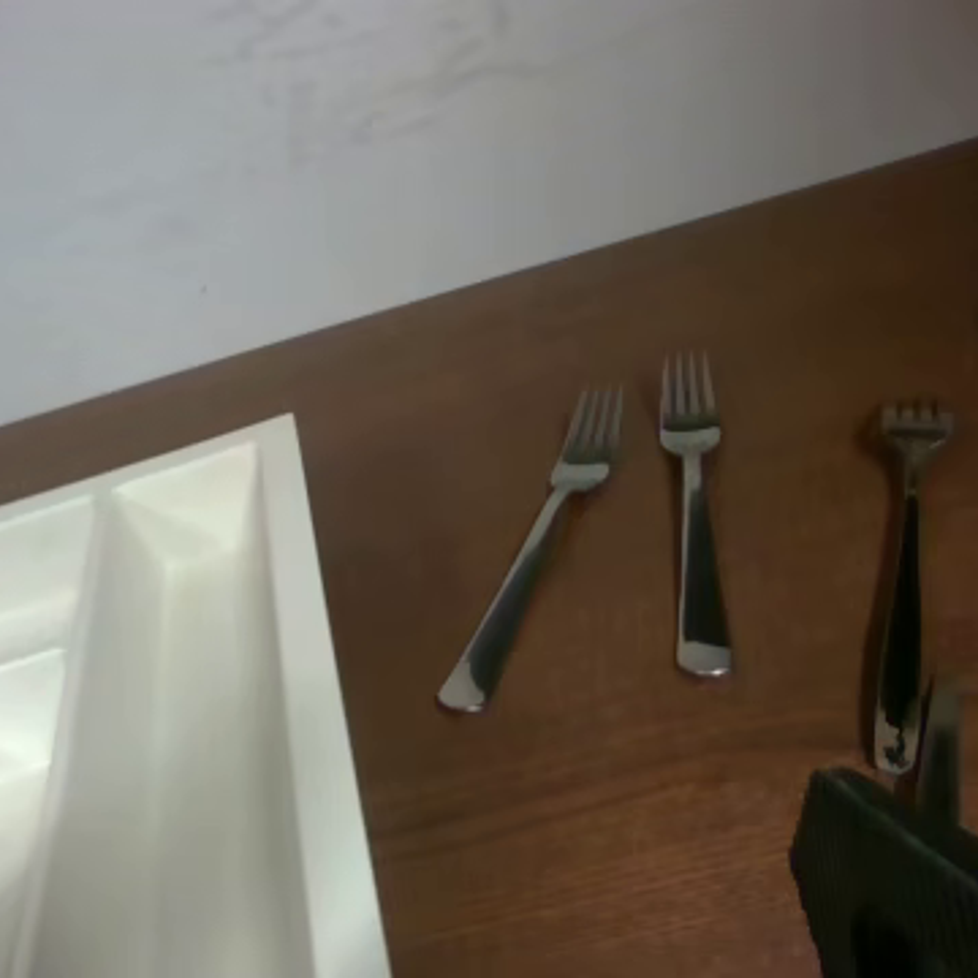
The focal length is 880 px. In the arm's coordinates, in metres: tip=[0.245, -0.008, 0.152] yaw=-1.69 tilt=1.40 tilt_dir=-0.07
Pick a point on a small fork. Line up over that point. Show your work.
Small fork: at (593, 438)
Going straight down, the gripper lands: below the image
Gap right in the image ≈ 0.068 m
Gap up in the image ≈ 0.302 m
Image right, in the arm's axes = (cos(yaw), sin(yaw)) = (cos(-1.69), sin(-1.69)) = (-0.119, -0.993)
Image up, in the arm's axes = (-sin(yaw), cos(yaw)) = (0.993, -0.119)
Move = gap right × image right + gap up × image up = 0.068 × (-0.119, -0.993) + 0.302 × (0.993, -0.119) = (0.292, -0.103) m
Target = tip + move = (0.245, -0.008) + (0.292, -0.103) = (0.537, -0.111) m
Length of the move = √(0.292² + (-0.103)²) = 0.310 m
Lined up to begin with (within 0.02 m)? 0.310 ≥ 0.02, so no
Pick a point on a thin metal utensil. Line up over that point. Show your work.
Thin metal utensil: at (911, 422)
Going straight down, the gripper lands: below the image
Gap right in the image ≈ 0.193 m
Gap up in the image ≈ 0.263 m
Image right, in the arm's axes = (cos(yaw), sin(yaw)) = (cos(-1.69), sin(-1.69)) = (-0.119, -0.993)
Image up, in the arm's axes = (-sin(yaw), cos(yaw)) = (0.993, -0.119)
Move = gap right × image right + gap up × image up = 0.193 × (-0.119, -0.993) + 0.263 × (0.993, -0.119) = (0.238, -0.223) m
Target = tip + move = (0.245, -0.008) + (0.238, -0.223) = (0.483, -0.231) m
Length of the move = √(0.238² + (-0.223)²) = 0.326 m
Lined up to begin with (within 0.02 m)? 0.326 ≥ 0.02, so no
